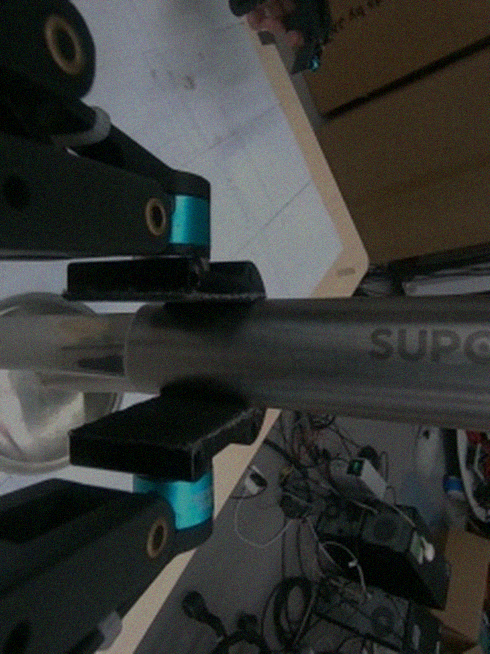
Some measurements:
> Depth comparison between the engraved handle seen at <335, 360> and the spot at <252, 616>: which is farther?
The spot at <252, 616> is the farther one.
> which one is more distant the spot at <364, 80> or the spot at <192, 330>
Looks like the spot at <364, 80>.
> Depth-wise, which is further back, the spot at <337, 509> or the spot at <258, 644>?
the spot at <337, 509>
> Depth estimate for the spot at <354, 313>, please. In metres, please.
Estimated at 0.09 meters.
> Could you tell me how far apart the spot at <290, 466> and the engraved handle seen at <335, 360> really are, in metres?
Looks like 1.65 meters.
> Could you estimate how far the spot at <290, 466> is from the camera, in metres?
I'd say 1.65 meters.
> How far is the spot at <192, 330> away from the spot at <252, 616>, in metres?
Estimated: 1.64 meters.
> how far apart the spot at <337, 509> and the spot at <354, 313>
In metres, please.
My estimate is 1.82 meters.
